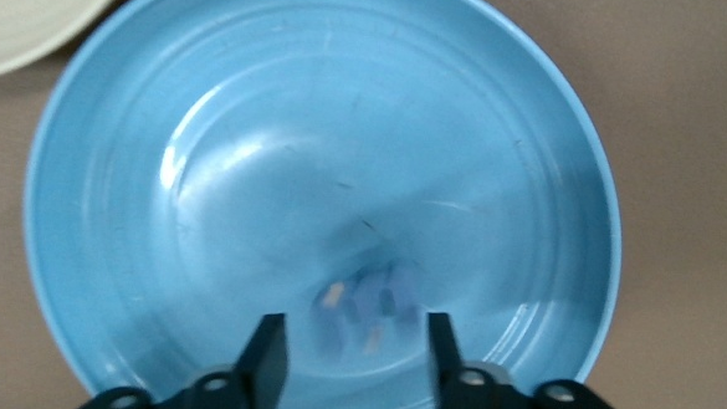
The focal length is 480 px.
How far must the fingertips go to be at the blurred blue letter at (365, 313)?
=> 0.023 m.
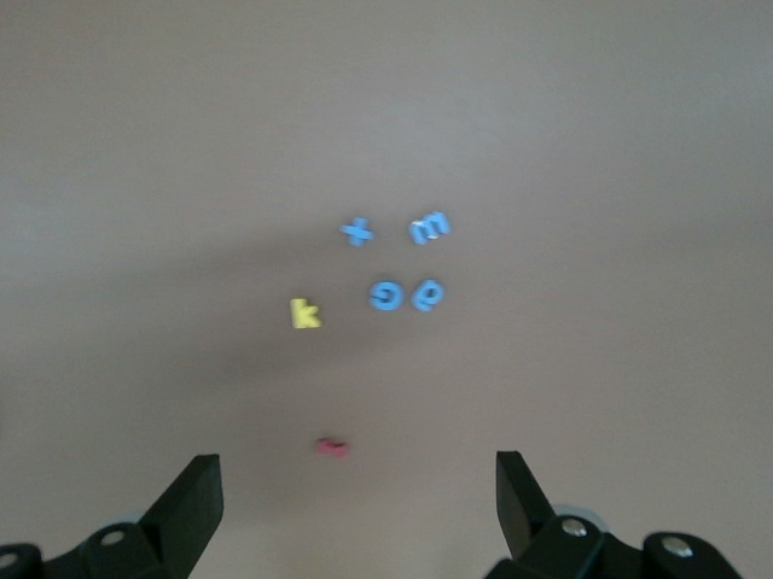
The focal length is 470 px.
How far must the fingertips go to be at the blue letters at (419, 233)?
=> 0.354 m.
